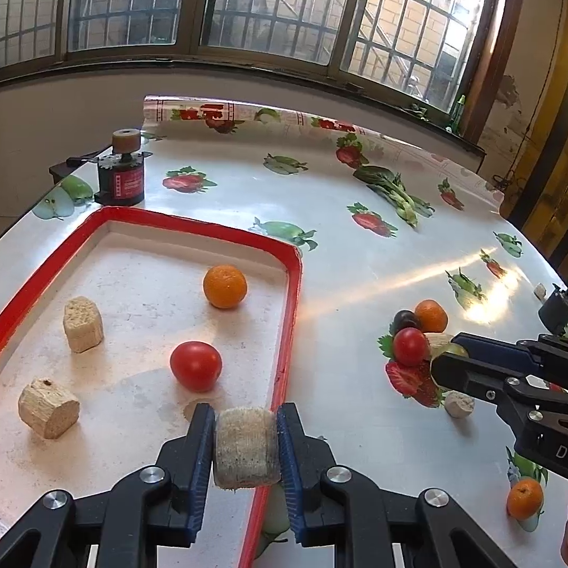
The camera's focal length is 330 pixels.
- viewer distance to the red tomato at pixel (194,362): 199 mm
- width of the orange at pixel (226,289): 34 mm
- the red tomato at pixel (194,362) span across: 34 mm
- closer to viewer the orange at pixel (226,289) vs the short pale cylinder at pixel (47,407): the short pale cylinder
